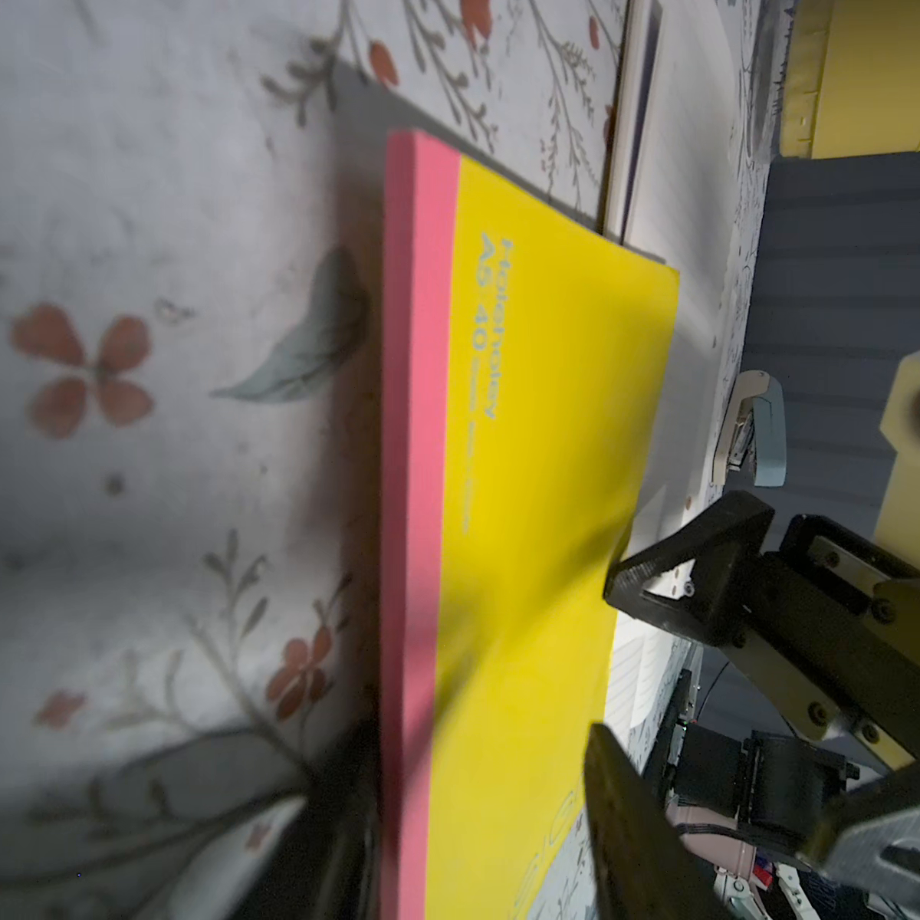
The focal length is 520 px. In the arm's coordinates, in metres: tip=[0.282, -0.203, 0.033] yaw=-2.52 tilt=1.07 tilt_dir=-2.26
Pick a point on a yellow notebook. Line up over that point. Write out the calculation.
Yellow notebook: pixel (529, 317)
Spot straight below the gripper: (443, 734)
Gap right in the image ~ 0.022 m
Gap up in the image ~ 0.073 m
Image right, in the arm's axes = (cos(yaw), sin(yaw)) = (cos(-2.52), sin(-2.52)) = (-0.813, -0.582)
Image up, in the arm's axes = (-sin(yaw), cos(yaw)) = (0.582, -0.813)
Move = gap right * image right + gap up * image up = 0.022 * (-0.813, -0.582) + 0.073 * (0.582, -0.813) = (0.025, -0.072) m
New position = tip + move = (0.282, -0.203) + (0.025, -0.072) = (0.307, -0.275) m
Distance to move = sqrt(0.025**2 + (-0.072)**2) = 0.076 m
Lined up before the move (within 0.02 m)? 0.076 >= 0.02, so no
